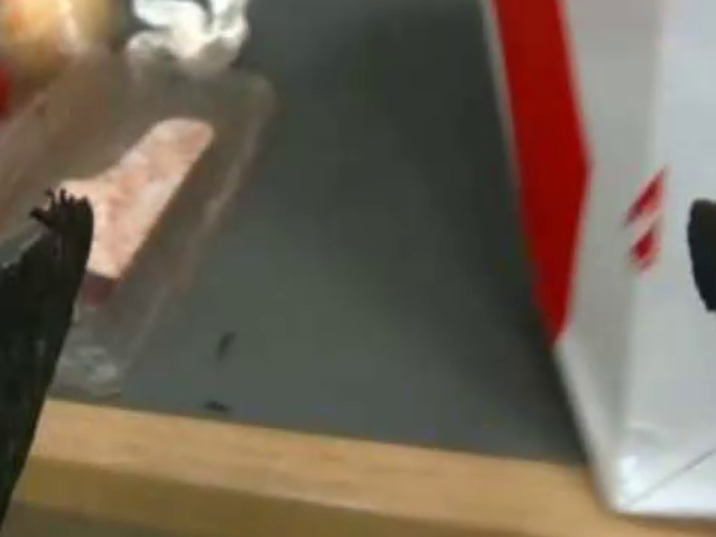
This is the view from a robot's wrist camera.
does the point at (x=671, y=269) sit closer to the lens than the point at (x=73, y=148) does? Yes.
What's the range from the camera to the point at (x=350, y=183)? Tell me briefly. The camera depth at the point at (x=350, y=183) is 391 mm.
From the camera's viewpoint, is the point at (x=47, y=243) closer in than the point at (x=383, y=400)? Yes.
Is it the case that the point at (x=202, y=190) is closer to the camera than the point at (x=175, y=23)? Yes.
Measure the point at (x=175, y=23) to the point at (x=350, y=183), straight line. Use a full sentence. The distance separating the point at (x=175, y=23) and the point at (x=350, y=183) is roughly 157 mm.
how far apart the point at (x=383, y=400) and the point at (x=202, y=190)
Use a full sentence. From the point at (x=383, y=400) to the point at (x=202, y=190) it is 152 mm.
